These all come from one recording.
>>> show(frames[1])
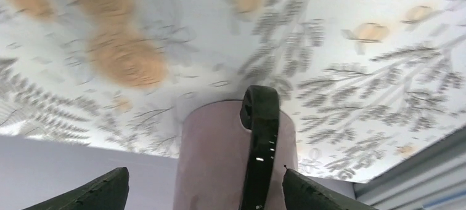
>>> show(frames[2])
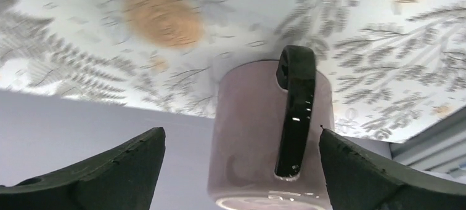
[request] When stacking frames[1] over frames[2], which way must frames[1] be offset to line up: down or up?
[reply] up
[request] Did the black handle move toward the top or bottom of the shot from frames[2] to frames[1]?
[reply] bottom
